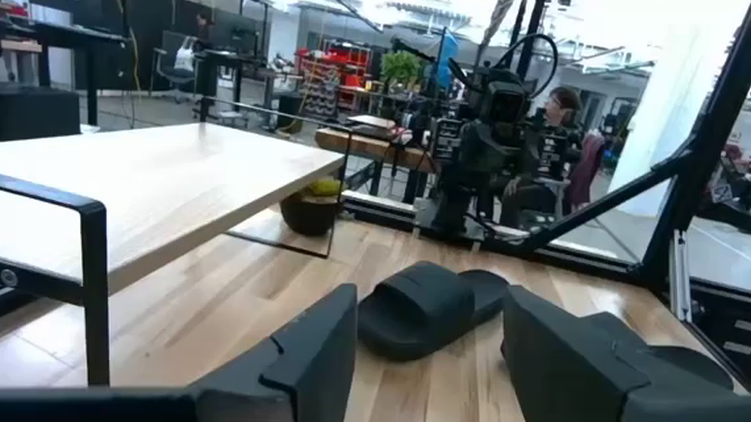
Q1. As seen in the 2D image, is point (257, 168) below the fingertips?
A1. No.

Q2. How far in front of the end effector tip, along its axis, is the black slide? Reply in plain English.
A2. Only counting the approach direction, the black slide is forward of the fingertip plane by 0.279 metres.

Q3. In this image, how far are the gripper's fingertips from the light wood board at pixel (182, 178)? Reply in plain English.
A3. The Euclidean distance from the gripper fingertips to the light wood board at pixel (182, 178) is 0.284 metres.

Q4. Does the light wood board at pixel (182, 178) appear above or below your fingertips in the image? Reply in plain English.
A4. The light wood board at pixel (182, 178) appears above the fingertips in the image.

